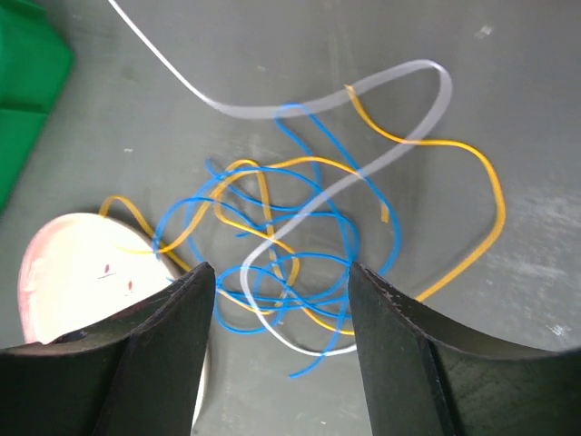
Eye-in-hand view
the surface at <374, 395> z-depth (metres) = 0.11
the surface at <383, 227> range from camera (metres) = 0.20
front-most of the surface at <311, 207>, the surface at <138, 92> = surface at <311, 207>
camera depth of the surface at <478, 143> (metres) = 0.17
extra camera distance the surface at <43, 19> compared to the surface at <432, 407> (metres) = 0.20
